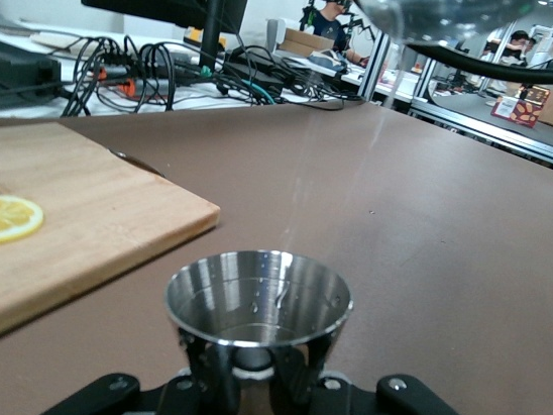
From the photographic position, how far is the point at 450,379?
264 millimetres

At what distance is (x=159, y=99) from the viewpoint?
69.9cm

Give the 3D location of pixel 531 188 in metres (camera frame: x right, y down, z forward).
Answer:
(0.543, -0.041, 0.810)

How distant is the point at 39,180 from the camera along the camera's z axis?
0.329 metres

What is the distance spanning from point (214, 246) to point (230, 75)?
2.464 ft

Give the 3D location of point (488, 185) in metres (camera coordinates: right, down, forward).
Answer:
(0.412, -0.043, 0.741)

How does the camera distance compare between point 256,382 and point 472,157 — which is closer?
point 256,382

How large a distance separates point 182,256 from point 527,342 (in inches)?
11.65

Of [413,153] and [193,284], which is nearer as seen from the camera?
[193,284]

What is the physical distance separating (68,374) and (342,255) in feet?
0.803

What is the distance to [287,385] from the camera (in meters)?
0.083

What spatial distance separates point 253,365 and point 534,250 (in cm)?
54.8

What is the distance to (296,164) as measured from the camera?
1.879 feet

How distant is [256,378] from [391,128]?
984 mm

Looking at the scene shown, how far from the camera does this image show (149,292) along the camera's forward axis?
0.884 feet

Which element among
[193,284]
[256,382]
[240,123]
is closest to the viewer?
[256,382]

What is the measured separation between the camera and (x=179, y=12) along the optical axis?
935 millimetres

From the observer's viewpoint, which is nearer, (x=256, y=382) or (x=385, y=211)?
(x=256, y=382)

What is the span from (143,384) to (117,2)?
80.9 centimetres

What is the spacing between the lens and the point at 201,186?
0.431 m

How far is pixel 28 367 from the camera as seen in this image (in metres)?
0.202

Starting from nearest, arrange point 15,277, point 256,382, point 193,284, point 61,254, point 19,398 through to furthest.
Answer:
1. point 256,382
2. point 193,284
3. point 19,398
4. point 15,277
5. point 61,254

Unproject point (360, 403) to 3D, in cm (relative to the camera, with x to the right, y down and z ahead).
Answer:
(2.3, 5.4, 10.6)
